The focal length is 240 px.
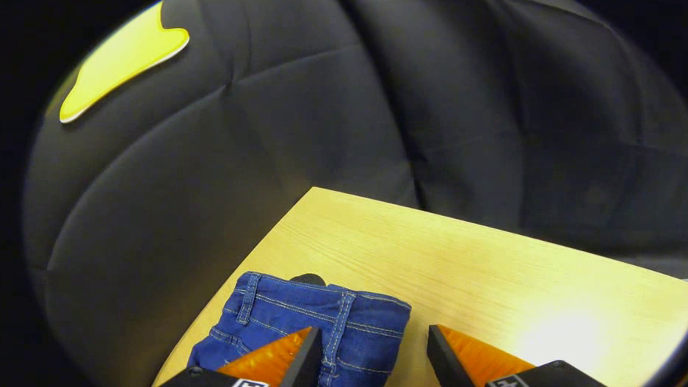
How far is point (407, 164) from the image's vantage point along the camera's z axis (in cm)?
48.6

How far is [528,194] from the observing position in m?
0.445

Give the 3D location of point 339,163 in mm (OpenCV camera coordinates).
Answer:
(-8, -56, 379)

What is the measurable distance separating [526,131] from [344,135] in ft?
1.175

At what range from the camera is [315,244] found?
0.235m

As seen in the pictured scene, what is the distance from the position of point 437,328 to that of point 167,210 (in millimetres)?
294

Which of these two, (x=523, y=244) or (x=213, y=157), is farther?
(x=213, y=157)

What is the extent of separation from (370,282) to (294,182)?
0.696ft

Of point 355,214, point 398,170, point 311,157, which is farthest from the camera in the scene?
point 398,170

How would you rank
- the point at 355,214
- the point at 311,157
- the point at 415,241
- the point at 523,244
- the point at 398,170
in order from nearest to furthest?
the point at 523,244 < the point at 415,241 < the point at 355,214 < the point at 311,157 < the point at 398,170

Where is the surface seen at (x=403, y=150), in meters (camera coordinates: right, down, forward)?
(0.120, -0.102, 0.469)

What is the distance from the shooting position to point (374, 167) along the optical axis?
0.430 m

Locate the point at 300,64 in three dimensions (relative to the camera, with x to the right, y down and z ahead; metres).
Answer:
(-0.066, -0.214, 0.290)

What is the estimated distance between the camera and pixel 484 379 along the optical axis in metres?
0.052

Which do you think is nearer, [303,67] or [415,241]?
[415,241]

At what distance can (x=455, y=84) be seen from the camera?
341 millimetres

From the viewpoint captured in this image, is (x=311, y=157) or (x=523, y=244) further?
(x=311, y=157)

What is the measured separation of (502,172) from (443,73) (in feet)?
0.889

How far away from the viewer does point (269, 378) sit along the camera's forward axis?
6.6cm

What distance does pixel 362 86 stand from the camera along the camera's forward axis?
14.55 inches

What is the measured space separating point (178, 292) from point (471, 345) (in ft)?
1.062

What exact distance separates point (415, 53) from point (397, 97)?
0.106 m

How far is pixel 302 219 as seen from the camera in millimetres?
286
